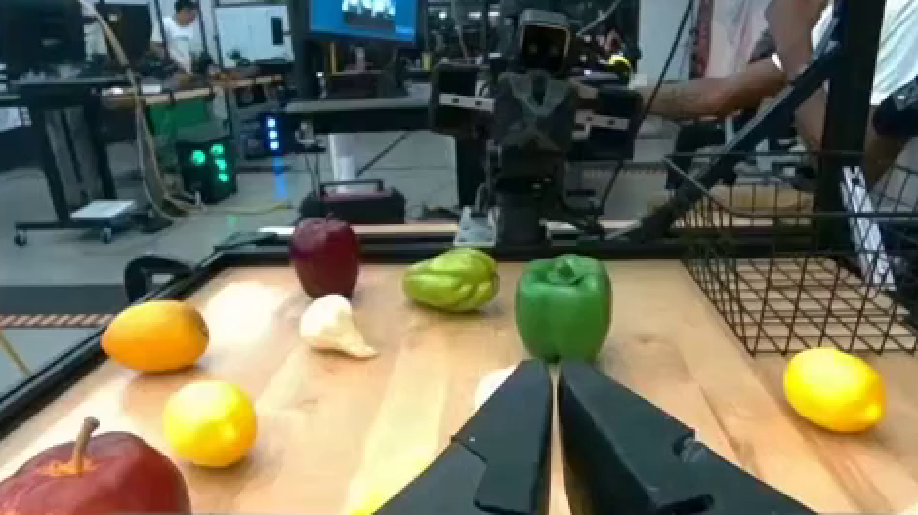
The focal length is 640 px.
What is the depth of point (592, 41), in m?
0.62
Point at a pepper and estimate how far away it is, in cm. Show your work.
Location: (565, 283)
Endpoints: (516, 307), (610, 307)
Apparent size = 610 - 516 = 94 px
Physical size ≈ 7.2 cm
Depth = focal length * physical size / apparent size = 640 * 7.2 / 94 = 49.0 cm
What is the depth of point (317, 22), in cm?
126.7
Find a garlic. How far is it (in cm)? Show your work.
Location: (327, 322)
Endpoints: (311, 347), (355, 322)
Apparent size = sqrt((355 - 311)^2 + (347 - 322)^2) = 51 px
Physical size ≈ 4.3 cm
Depth = focal length * physical size / apparent size = 640 * 4.3 / 51 = 54.0 cm
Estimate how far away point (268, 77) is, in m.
5.40
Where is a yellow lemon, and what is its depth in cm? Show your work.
Location: (209, 412)
Endpoints: (165, 424), (256, 424)
Apparent size = 256 - 165 = 91 px
Physical size ≈ 5.5 cm
Depth = focal length * physical size / apparent size = 640 * 5.5 / 91 = 38.7 cm
